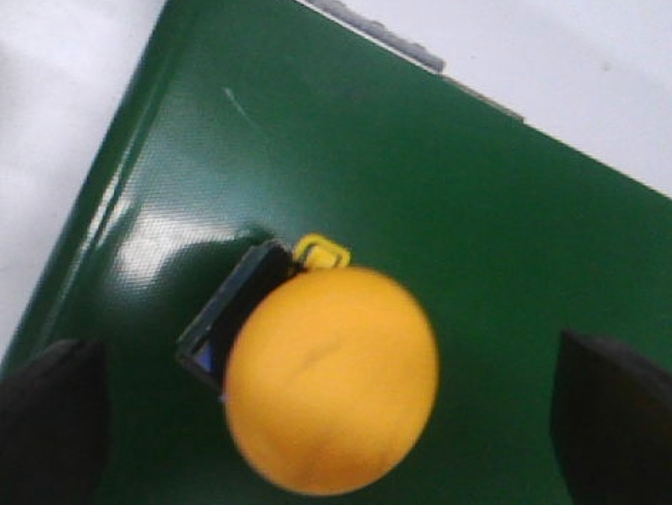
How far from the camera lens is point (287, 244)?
7.58 inches

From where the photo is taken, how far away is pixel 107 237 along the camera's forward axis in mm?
179

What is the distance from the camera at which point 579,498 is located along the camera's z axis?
0.103m

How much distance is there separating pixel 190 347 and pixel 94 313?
4.1 centimetres

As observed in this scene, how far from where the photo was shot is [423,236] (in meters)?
0.206

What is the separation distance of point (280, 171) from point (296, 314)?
7.2cm

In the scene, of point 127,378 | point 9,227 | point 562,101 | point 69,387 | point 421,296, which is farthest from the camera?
point 562,101

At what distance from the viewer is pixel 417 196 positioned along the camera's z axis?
0.205m

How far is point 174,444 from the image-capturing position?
186 millimetres

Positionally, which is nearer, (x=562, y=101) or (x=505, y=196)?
(x=505, y=196)

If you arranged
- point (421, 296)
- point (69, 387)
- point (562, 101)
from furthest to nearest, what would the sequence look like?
point (562, 101) → point (421, 296) → point (69, 387)

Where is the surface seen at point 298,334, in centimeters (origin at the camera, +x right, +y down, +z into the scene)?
(-0.7, 1.5, 12.6)

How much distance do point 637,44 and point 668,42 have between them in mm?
18

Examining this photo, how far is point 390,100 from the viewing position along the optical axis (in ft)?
0.657

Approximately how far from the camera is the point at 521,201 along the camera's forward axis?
216 millimetres

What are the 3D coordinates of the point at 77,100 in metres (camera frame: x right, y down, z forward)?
(-0.088, -0.052, 0.238)

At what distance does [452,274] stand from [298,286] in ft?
0.291

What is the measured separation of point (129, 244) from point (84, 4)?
4.17 inches

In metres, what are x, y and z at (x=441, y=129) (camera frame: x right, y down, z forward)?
(0.031, -0.037, 0.206)

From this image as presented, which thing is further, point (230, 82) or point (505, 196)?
point (505, 196)

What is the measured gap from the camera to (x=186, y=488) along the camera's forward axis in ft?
0.614

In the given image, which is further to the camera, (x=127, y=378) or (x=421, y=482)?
(x=421, y=482)

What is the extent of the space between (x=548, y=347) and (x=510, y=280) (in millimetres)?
26
